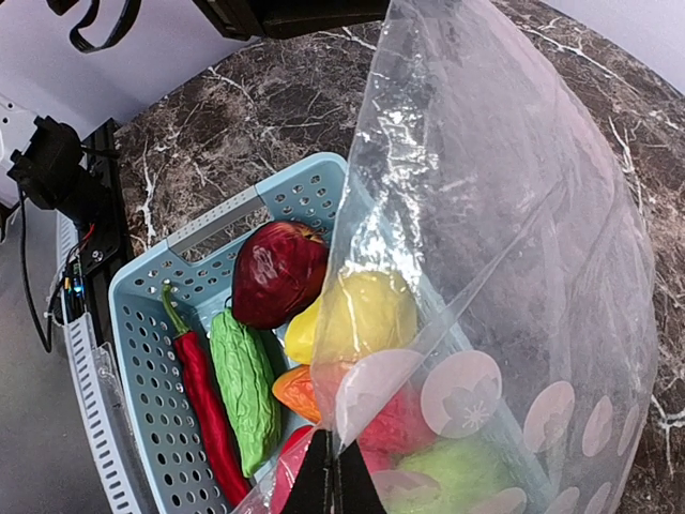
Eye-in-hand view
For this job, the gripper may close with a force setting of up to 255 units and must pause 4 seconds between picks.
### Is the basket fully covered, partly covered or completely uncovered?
It is partly covered, with its left side left exposed.

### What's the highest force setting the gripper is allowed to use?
255 units

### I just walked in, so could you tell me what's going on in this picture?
A light blue plastic basket holds colourful produce, including a long red chilli, a bumpy green vegetable and a dark red onion-like item. A clear plastic sheet or bag with pale pink printed circles hangs over part of it. The basket sits on a dark marble-patterned surface, with some black equipment around the edges.

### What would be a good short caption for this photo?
Colourful produce in a basket, partly under clear plastic

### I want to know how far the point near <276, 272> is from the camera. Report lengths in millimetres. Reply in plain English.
Along the camera's viewing axis, the point near <276, 272> is 241mm out.

